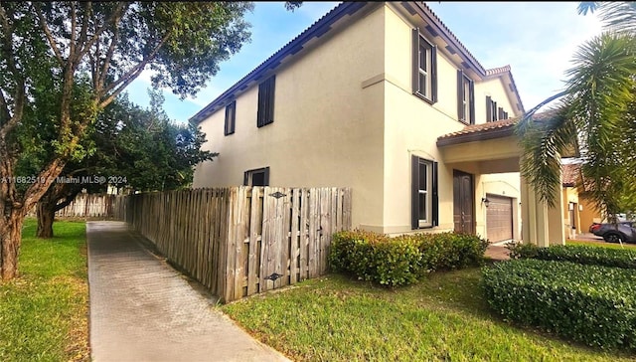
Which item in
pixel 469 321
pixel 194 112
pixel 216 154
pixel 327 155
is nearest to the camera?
pixel 469 321

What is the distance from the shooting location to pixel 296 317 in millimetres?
4145

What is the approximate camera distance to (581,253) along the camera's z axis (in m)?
5.94

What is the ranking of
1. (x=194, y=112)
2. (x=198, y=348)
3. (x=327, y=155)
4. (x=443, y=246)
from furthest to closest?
1. (x=194, y=112)
2. (x=327, y=155)
3. (x=443, y=246)
4. (x=198, y=348)

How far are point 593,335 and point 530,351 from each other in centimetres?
89

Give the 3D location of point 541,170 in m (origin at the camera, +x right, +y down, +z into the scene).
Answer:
(4.15, -0.19, 5.40)

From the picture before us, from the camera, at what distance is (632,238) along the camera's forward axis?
53.2 ft

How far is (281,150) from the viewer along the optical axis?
973 cm

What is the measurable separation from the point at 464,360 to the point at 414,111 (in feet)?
19.3

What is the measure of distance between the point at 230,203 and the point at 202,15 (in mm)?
4113

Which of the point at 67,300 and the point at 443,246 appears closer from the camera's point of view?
the point at 67,300

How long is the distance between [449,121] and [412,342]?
24.2ft

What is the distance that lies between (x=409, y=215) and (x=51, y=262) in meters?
8.87

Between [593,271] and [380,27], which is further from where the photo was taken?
[380,27]

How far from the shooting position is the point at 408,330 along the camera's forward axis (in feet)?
12.4

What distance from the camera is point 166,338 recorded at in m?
3.63

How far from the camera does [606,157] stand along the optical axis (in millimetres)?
4836

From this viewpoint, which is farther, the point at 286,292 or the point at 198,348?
the point at 286,292

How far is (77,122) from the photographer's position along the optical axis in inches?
233

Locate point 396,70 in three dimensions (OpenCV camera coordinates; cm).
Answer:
(189, -269, 705)

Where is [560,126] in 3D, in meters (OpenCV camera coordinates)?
(4.37, -0.97, 5.22)

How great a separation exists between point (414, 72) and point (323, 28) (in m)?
2.77

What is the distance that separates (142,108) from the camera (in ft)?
37.8
